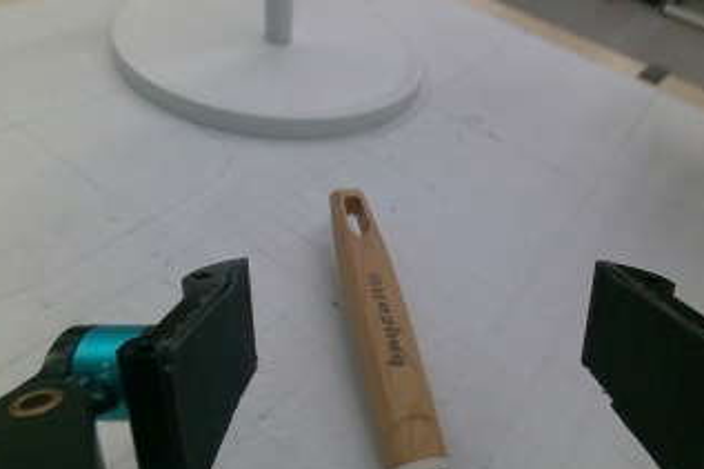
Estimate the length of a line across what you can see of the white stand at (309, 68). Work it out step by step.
True span ~ 19.2 cm
Edge pixels: (121, 68), (420, 68)
Apparent span = 420 - 121 = 299 px
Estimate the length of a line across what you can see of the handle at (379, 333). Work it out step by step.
True span ~ 2.1 cm
Edge pixels: (356, 339), (412, 325)
Apparent span = sqrt((412 - 356)**2 + (339 - 325)**2) = 58 px
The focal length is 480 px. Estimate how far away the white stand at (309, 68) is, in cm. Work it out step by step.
Depth = focal length * true span / apparent span = 480 * 19.2 / 299 = 30.8 cm
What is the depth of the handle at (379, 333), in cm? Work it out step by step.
Depth = focal length * true span / apparent span = 480 * 2.1 / 58 = 17.4 cm
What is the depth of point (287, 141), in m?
0.276
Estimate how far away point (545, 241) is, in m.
0.257
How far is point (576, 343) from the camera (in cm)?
21.4
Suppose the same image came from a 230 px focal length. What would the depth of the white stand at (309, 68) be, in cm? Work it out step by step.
Depth = focal length * true span / apparent span = 230 * 19.2 / 299 = 14.8 cm
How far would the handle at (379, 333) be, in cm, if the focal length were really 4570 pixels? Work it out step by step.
Depth = focal length * true span / apparent span = 4570 * 2.1 / 58 = 165.5 cm
